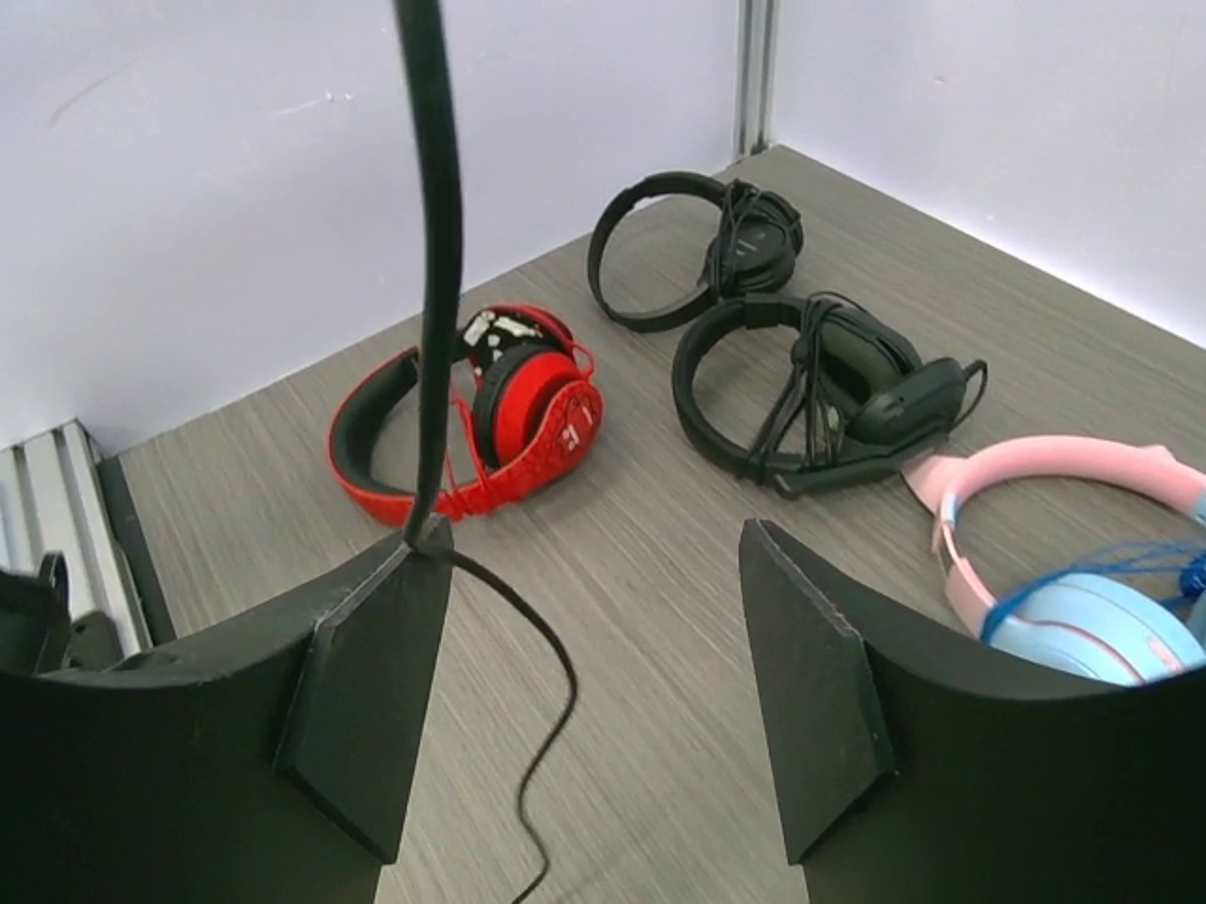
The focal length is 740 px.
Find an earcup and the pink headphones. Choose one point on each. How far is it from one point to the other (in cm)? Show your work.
Earcup: at (524, 377), depth: about 46.4 cm
Pink headphones: at (1090, 626), depth: about 33.4 cm
Offset across the image: about 30.0 cm
Depth offset = 46.4 - 33.4 = 13.0 cm
Distance = sqrt(offset across the image^2 + depth offset^2) = sqrt(30.0^2 + 13.0^2) = 32.7 cm
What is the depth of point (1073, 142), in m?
0.563
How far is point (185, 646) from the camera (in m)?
0.082
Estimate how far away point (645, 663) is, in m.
0.420
